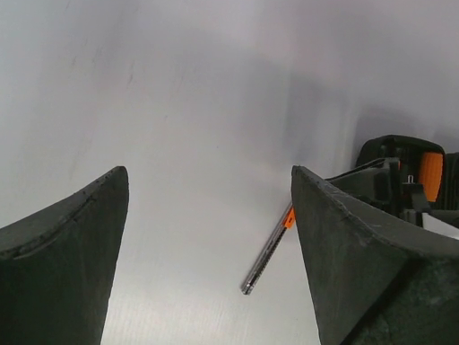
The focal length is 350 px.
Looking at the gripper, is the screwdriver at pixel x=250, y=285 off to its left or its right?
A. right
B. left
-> A. right
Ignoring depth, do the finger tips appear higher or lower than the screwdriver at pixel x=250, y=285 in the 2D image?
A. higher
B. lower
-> A. higher
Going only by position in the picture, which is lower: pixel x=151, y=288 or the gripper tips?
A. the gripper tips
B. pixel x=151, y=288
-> B. pixel x=151, y=288
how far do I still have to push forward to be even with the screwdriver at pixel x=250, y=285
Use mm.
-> 24 mm
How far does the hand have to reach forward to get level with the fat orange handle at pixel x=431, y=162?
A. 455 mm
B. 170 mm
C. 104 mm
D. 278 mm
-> B. 170 mm
